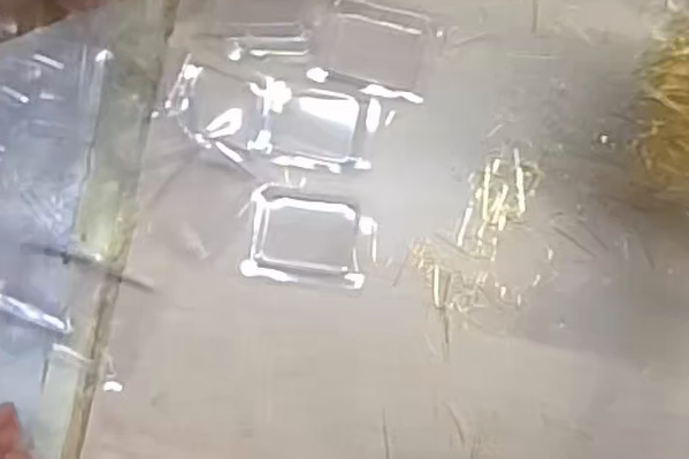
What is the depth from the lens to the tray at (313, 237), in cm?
59.1
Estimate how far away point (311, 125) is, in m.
0.591
